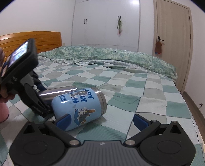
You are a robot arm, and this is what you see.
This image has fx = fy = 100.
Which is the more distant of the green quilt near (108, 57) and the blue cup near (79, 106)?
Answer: The green quilt
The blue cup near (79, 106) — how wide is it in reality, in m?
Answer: Roughly 0.076 m
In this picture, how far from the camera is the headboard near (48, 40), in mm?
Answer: Roughly 1509 mm
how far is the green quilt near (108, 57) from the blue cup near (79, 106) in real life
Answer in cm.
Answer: Roughly 74.1 cm
